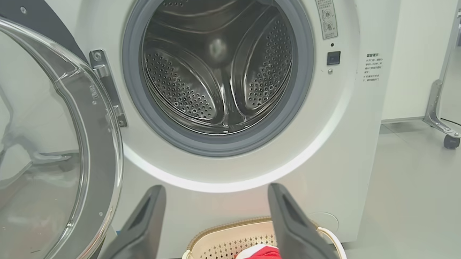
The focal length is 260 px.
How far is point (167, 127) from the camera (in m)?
0.49
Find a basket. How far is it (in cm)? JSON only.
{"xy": [215, 246], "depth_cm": 57.7}
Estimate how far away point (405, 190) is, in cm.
86.6
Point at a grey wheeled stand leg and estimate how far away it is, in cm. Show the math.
Position in the image: (451, 142)
Opposite edges: (430, 94), (451, 149)
Apparent size = √((451 − 430)² + (149 − 94)²) = 59 px
True size ≈ 24.1 cm
Distance from the camera = focal length × true size ÷ apparent size = 260 × 24.1 ÷ 59 = 106.2 cm
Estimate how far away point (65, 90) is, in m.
0.30
